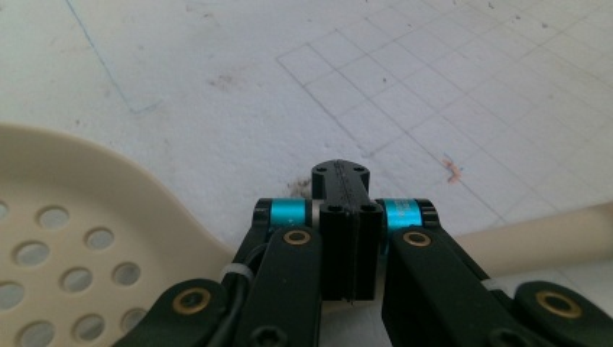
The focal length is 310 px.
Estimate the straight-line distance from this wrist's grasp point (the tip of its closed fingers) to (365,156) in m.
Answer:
0.025

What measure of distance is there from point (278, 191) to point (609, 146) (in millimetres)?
139

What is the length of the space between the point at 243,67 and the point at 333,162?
0.084 metres

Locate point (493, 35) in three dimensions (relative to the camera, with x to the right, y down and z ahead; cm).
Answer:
(10.1, -7.5, 16.9)

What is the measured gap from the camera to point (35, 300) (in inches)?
3.43

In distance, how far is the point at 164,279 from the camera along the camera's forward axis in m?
0.091

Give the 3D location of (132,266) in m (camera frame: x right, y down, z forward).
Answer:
(-0.053, 0.028, 0.094)

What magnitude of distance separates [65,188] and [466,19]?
8.13 inches

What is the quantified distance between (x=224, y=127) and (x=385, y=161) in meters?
0.069

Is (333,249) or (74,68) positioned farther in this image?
(74,68)

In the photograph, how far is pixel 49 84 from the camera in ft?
0.492

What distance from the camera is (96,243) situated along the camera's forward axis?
0.321ft

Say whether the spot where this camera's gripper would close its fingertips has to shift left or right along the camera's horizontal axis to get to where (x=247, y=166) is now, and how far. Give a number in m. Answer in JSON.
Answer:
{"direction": "left", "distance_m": 0.033}

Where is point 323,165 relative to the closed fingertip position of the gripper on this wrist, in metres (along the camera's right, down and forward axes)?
(-0.004, -0.010, -0.016)

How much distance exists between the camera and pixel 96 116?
0.139m

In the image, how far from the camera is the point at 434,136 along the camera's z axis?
0.133m

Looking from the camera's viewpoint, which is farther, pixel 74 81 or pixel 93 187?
pixel 74 81

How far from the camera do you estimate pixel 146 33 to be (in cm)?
17.0

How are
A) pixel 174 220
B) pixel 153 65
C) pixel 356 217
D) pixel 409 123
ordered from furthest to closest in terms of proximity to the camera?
pixel 153 65
pixel 409 123
pixel 174 220
pixel 356 217

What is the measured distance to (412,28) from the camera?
0.564 ft

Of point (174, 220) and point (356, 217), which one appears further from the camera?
point (174, 220)

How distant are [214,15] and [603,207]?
202 millimetres

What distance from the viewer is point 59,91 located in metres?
0.147

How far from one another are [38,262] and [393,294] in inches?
4.09

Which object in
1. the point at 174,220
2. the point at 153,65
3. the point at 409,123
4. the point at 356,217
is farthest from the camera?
the point at 153,65

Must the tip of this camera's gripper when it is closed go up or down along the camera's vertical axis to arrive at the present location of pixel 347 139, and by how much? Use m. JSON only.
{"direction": "up", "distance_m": 0.022}

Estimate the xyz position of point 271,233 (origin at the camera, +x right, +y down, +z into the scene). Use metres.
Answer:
(-0.009, 0.015, 0.080)
